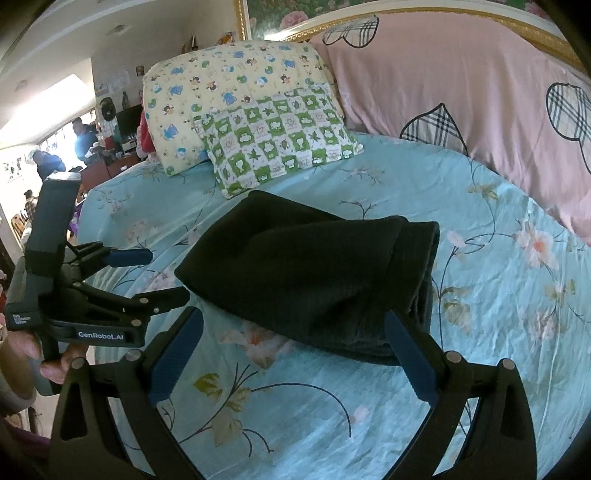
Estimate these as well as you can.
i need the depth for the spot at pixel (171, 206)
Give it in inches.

16.4

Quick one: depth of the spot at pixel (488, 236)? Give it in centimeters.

24.3

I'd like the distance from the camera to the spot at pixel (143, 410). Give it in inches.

1.6

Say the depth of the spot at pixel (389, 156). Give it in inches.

17.1

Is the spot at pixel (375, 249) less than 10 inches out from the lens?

Yes

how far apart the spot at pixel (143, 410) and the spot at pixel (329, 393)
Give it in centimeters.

15.0

